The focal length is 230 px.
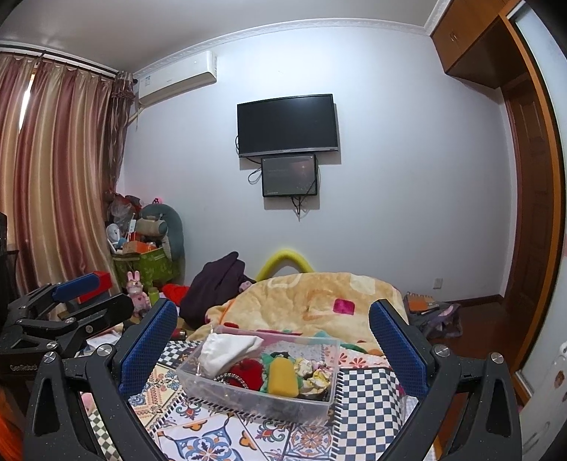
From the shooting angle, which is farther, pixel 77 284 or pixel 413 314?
pixel 413 314

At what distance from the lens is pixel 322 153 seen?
1.60 meters

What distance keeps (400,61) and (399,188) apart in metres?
1.12

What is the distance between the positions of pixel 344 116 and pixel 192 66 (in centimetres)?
134.8

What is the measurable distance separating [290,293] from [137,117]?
7.503ft

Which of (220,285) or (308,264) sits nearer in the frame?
(220,285)

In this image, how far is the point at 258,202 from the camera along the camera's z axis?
1745mm

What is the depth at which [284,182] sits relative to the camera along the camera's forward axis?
5.276 ft

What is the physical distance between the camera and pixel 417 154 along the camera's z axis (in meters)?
1.46

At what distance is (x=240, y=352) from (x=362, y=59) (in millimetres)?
2040

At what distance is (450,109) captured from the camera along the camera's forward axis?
51.97 inches

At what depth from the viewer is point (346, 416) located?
0.27 metres

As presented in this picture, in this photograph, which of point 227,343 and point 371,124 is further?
point 371,124

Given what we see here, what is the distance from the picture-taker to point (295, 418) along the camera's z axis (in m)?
0.26

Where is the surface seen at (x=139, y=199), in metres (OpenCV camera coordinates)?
(-1.328, -0.300, 1.820)

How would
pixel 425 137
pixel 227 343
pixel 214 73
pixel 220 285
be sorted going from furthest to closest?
pixel 214 73 > pixel 425 137 > pixel 220 285 > pixel 227 343

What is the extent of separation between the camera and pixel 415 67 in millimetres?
1314

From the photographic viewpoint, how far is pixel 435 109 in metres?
1.35

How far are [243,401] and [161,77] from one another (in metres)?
2.39

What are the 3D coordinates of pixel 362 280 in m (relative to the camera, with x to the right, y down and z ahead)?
(0.347, 0.217, 0.948)

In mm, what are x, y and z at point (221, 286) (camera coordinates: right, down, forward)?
(-290, 259, 1028)

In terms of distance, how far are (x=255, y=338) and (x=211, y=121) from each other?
1.80m

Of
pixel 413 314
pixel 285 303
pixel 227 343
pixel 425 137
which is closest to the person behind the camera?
pixel 227 343
